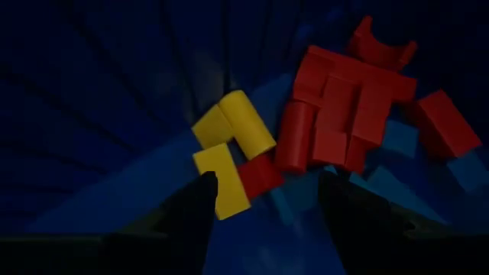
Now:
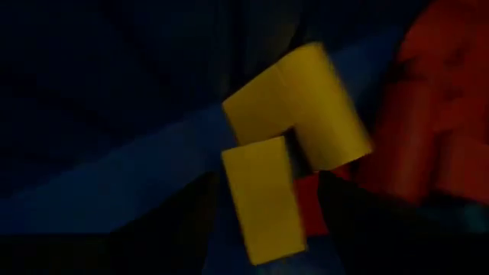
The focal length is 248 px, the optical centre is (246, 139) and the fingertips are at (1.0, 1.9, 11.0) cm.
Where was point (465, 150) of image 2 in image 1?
[324, 136]
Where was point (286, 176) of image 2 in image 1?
[232, 164]
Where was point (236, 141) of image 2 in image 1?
[202, 148]
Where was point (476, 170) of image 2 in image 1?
[330, 147]
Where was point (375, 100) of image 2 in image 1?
[282, 115]
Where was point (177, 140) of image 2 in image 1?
[167, 152]
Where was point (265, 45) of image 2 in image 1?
[208, 93]
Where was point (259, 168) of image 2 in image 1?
[215, 161]
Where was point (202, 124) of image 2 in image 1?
[181, 141]
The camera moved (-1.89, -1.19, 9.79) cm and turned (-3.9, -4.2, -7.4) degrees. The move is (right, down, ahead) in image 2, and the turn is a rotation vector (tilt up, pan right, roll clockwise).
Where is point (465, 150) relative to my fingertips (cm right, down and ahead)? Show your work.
In image 1: (324, 136)
Lens distortion: small
Corrected for the turn = (324, 136) rotated by (3.9, 4.2, 7.4) degrees = (345, 130)
Shift in x = 345 - 465 = -120 px
Pixels from centre = 345 - 246 = 99 px
Depth = (focal length * move right - pixels from centre * move ahead) / shift = (248 * (-1.89) - 99 * 9.79) / (-120) = (-468.72 - 969.21) / (-120) = -1437.93 / (-120) = 12.0 cm
Right of the camera: about 10.8 cm
Down from the camera: about 0.5 cm
From the fingertips = (right, down, depth) - fingertips = (10.8, 0.5, 12.0) - (1.0, 1.9, 11.0) = (9.8, -1.4, 1.0) cm
Between the fingers? no
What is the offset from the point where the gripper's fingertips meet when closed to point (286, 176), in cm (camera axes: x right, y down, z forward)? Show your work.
In image 1: (232, 164)
Lens distortion: small
Corrected for the turn = (232, 164) rotated by (3.9, 4.2, 7.4) degrees = (248, 146)
Shift in x = 248 - 286 = -38 px
Pixels from centre = 248 - 246 = 2 px
Depth = (focal length * move right - pixels from centre * move ahead) / shift = (248 * (-1.89) - 2 * 9.79) / (-38) = (-468.72 - 19.58) / (-38) = -488.3 / (-38) = 12.8 cm
Right of the camera = (x - centre x) * depth / focal length = (286 - 246) * 12.8 / 248 = 2.1 cm
Down from the camera = (y - centre y) * depth / focal length = (176 - 139) * 12.8 / 248 = 1.9 cm
From the fingertips = (right, down, depth) - fingertips = (2.1, 1.9, 12.8) - (1.0, 1.9, 11.0) = (1.1, 0.0, 1.8) cm
Between the fingers? no
